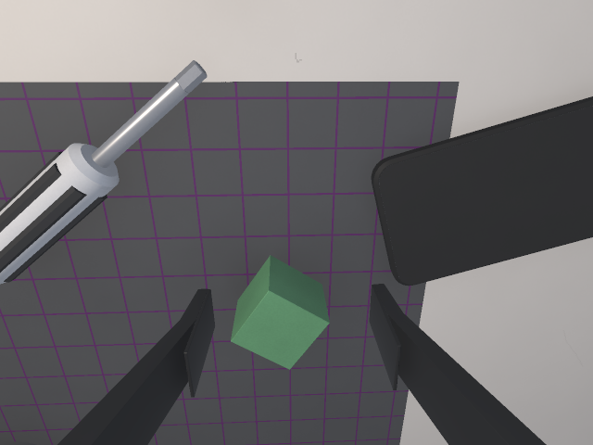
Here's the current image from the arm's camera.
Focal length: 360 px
When you look at this photo, can you tell me which of the two, the phone near (488, 195) or the screwdriver near (76, 183), is positioned farther away from the camera that took it? the phone
Give me the range from the camera to the block near (280, 313). 15.9 centimetres
How far are the screwdriver near (76, 183) and the block near (280, 313) from each other? 9.8 centimetres
the depth at the surface at (362, 408)? 22.9 centimetres
camera to the surface at (355, 359) distance pls 21.3 centimetres
